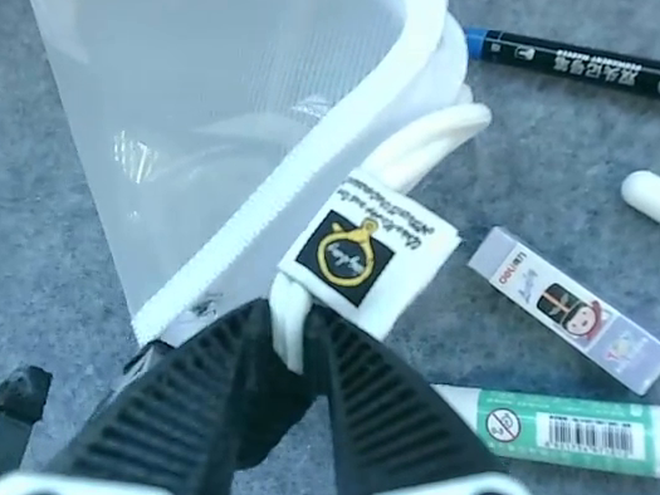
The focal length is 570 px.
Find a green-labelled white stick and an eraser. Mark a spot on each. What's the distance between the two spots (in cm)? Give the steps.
Green-labelled white stick: at (572, 432), depth ≈ 16.3 cm
Eraser: at (570, 308), depth ≈ 16.5 cm
Gap in the image plane ≈ 3.5 cm
Depth gap = 16.5 − 16.3 = 0.2 cm
Total distance = √(gap in the image plane² + depth gap²) = √(3.5² + 0.2²) = 3.5 cm
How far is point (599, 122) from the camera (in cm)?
18.0
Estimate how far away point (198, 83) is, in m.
0.25
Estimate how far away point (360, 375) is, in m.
0.10
